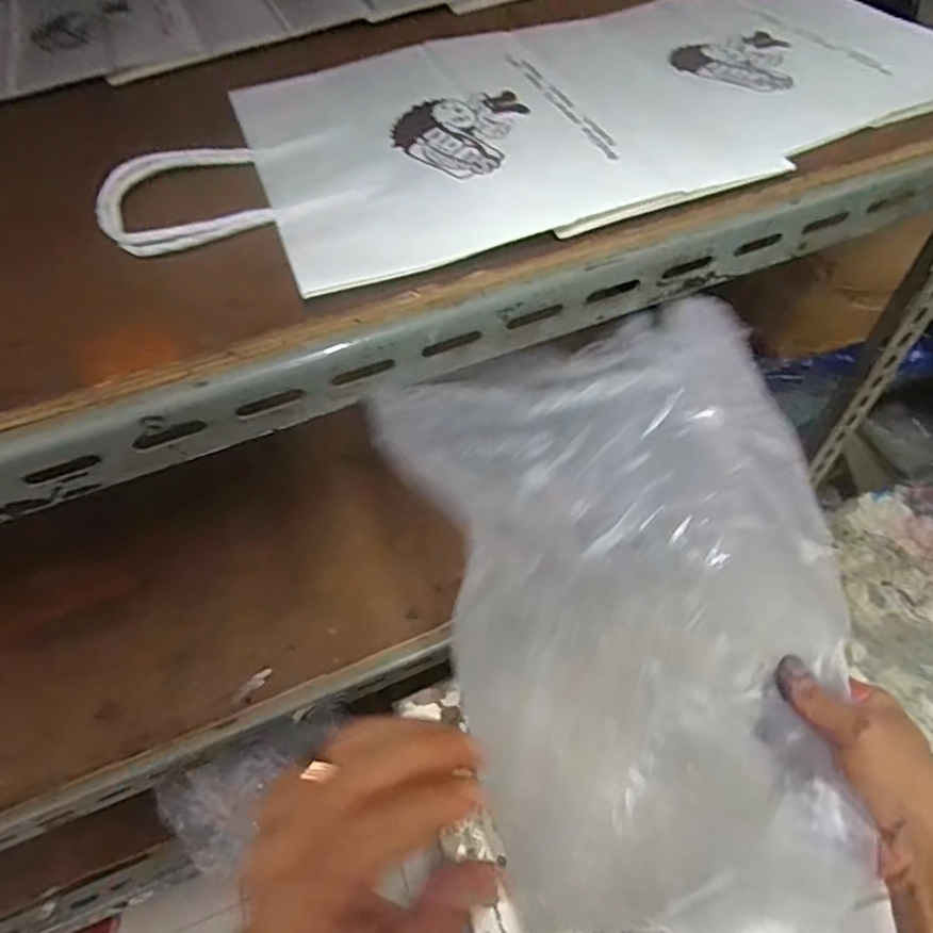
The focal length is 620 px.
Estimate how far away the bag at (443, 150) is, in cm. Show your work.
Edges: (98, 216), (788, 163)
Actual size ≈ 42.5 cm
Size in the image = √((788 − 98)² + (216 − 163)²) = 692 px
Distance from the camera = focal length × actual size ÷ size in the image = 620 × 42.5 ÷ 692 = 38.1 cm
